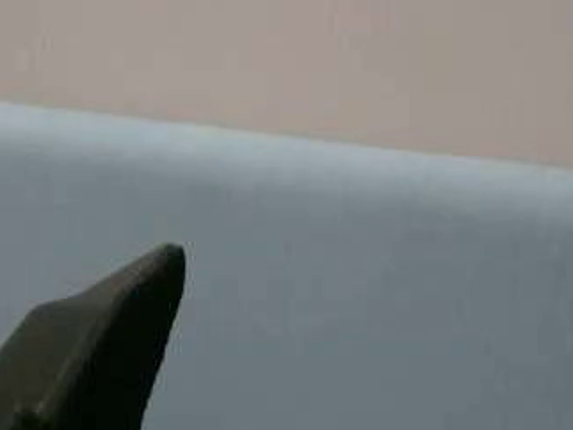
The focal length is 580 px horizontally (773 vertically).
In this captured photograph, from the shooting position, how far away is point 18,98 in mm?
877

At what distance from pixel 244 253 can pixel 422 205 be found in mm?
215

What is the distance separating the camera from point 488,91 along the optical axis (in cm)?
62.9

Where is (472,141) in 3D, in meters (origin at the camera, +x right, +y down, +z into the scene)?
(0.211, -0.063, 0.638)

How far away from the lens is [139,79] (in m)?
0.79

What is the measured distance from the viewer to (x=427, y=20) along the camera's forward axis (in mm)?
646

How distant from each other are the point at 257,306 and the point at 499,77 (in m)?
0.34

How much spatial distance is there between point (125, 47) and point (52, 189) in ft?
0.55

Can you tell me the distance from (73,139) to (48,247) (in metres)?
0.11

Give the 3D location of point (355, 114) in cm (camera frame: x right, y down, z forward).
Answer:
(8.2, -8.9, 68.6)

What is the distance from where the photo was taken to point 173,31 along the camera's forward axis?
0.77m

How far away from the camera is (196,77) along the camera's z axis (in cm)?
76.2

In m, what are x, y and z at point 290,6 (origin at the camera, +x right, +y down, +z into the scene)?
(0.008, -0.185, 0.703)

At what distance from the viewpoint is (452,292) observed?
23.91 inches

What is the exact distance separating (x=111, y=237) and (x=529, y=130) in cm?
51.3

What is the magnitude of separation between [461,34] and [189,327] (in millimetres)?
413

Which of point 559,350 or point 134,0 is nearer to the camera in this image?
point 559,350

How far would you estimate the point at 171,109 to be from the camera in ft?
2.56

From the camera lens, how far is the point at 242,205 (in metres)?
0.69
